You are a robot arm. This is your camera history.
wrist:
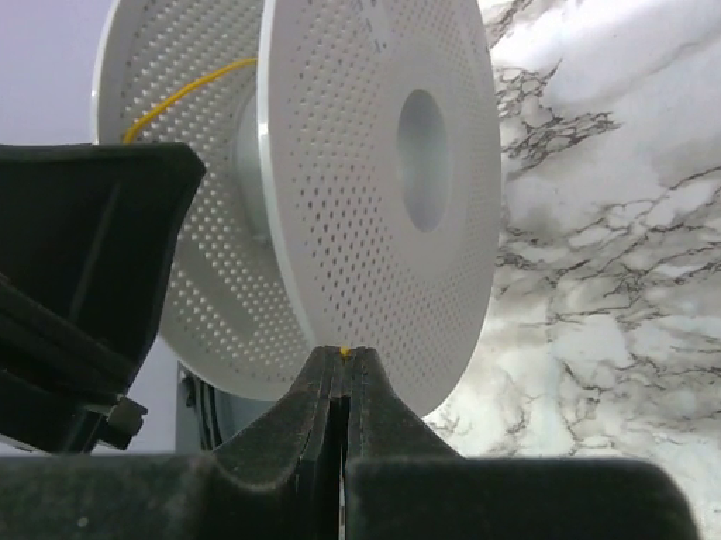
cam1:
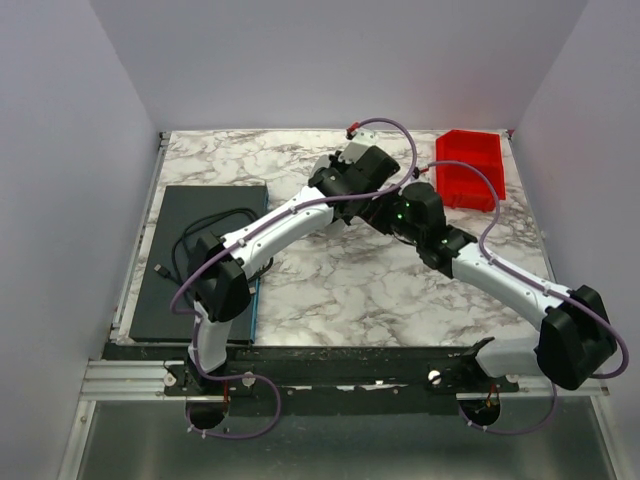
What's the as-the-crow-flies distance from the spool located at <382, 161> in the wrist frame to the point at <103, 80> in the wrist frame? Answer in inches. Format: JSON {"result_in": 3.7}
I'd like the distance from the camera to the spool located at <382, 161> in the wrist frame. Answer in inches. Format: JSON {"result_in": 7.1}
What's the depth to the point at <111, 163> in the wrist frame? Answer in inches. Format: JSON {"result_in": 6.1}
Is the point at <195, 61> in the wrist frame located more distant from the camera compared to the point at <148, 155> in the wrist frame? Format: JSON {"result": true}
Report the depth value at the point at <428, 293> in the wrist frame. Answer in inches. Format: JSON {"result_in": 8.0}
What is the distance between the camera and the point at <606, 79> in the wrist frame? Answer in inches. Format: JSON {"result_in": 11.8}
